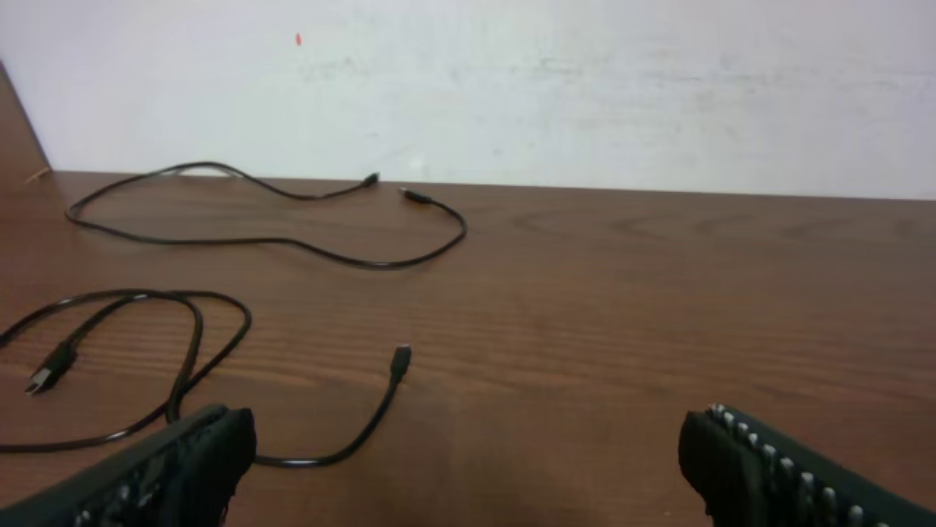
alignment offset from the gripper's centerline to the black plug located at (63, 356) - Left 28.5 centimetres and down 13.0 centimetres
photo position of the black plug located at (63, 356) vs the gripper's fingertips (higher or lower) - Higher
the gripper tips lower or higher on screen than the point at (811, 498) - Higher
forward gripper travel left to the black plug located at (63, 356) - 19.5 centimetres
